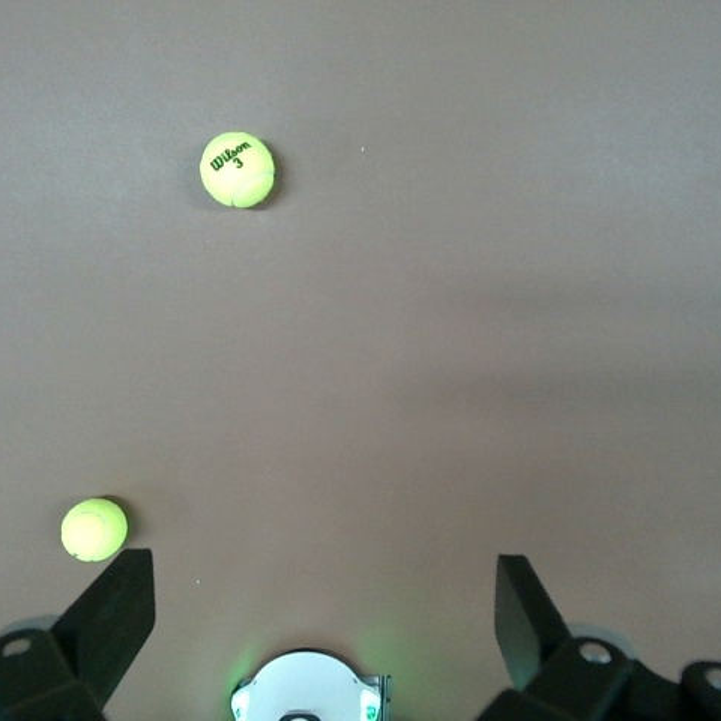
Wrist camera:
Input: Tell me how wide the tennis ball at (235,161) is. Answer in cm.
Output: roughly 6.7 centimeters
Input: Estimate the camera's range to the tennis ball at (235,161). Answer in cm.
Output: About 52.5 centimeters.
